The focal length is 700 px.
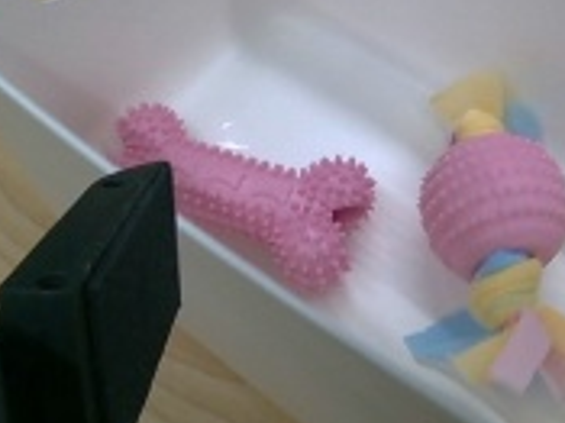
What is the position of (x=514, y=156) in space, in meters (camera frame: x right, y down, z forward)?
(0.087, -0.021, 0.257)

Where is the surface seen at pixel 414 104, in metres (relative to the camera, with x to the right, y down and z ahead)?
(0.064, -0.051, 0.330)

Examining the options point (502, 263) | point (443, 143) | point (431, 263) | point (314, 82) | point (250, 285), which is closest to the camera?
point (250, 285)

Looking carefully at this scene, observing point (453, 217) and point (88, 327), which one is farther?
point (453, 217)

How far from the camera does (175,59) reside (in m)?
0.334

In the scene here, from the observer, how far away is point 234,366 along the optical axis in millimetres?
261

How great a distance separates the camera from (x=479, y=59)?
31.1 centimetres

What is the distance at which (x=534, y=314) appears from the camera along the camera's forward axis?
252 mm

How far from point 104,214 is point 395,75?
10.73 inches

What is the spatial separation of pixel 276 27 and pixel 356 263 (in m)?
0.132

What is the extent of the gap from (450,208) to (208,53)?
150mm

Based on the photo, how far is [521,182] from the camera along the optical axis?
25.2 centimetres

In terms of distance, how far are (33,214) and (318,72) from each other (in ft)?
0.488

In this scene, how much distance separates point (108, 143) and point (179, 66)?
0.171 ft

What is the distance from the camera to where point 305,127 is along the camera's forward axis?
0.334 m

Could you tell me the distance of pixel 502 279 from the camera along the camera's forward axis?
9.87 inches

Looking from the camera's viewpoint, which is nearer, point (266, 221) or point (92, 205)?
point (92, 205)

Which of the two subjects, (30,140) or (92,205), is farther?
(30,140)

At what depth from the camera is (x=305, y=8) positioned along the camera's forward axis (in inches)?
13.75

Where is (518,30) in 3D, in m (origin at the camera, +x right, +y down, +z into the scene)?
(0.099, -0.076, 0.285)

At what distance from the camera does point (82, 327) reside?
0.234 feet

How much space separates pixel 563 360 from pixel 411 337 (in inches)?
2.29

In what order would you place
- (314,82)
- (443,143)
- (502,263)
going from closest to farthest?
(502,263), (443,143), (314,82)
